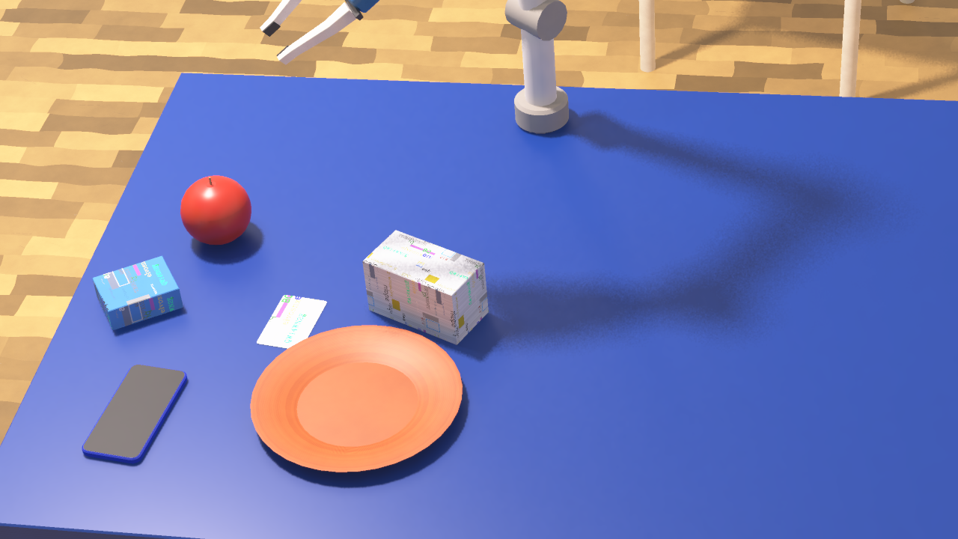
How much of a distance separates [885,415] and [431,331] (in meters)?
0.506

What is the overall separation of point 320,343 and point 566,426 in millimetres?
301

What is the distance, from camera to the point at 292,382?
7.130ft

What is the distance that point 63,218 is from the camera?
3.465 meters

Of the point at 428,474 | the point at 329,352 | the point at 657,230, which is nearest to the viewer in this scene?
the point at 428,474

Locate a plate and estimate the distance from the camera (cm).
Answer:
(356, 398), 215.3 cm

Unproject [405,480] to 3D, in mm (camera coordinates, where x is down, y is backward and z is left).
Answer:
(218, -2059, 76)

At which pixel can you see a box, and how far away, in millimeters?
[426,287], 2185 millimeters

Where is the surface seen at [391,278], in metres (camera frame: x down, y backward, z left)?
(0.010, -2.213, 0.098)

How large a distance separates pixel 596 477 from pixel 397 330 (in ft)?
1.016

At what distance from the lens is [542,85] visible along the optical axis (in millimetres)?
2477

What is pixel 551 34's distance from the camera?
2.425m

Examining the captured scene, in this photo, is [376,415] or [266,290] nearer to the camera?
[376,415]

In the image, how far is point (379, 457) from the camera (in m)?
2.069

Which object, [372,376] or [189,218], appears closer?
[372,376]

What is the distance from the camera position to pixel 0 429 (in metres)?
3.063

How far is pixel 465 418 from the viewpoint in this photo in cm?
212.4

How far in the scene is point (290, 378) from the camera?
217.6 centimetres

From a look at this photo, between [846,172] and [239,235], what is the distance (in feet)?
2.407
